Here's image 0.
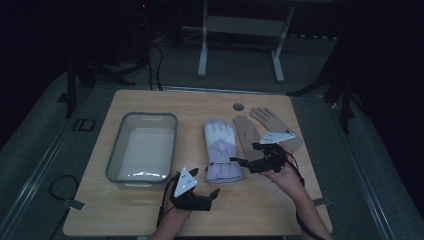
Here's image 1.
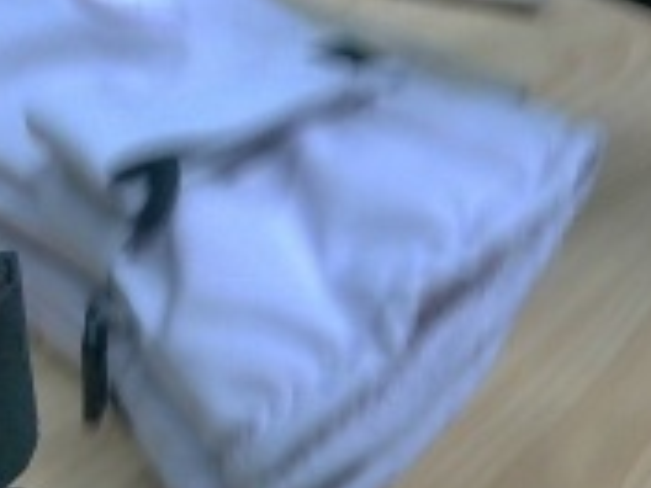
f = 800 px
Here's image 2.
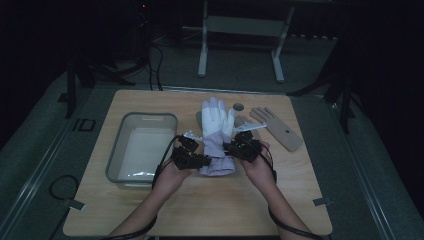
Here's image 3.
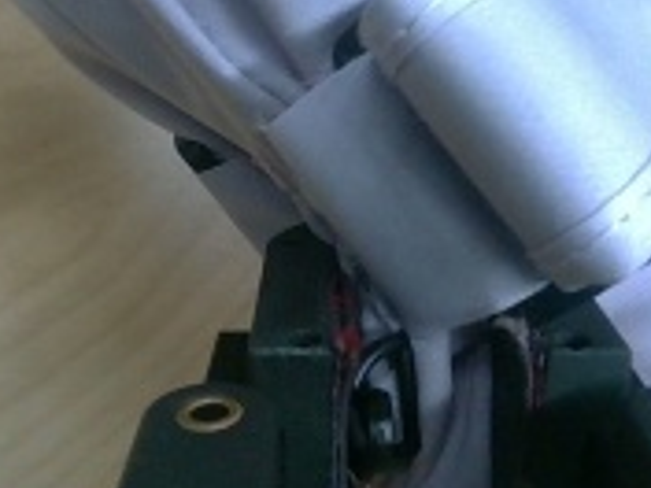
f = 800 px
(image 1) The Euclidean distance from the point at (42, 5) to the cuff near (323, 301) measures 11.2 cm.
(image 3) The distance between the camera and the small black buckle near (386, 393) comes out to 8.7 cm.
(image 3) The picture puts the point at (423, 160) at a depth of 8.0 cm.
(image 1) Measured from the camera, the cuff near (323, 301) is 16.2 cm away.
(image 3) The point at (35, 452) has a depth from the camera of 16.9 cm.
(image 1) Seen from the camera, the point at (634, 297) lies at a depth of 24.3 cm.
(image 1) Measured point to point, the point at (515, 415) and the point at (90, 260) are 10.9 cm apart.
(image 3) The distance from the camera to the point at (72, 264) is 18.7 cm.
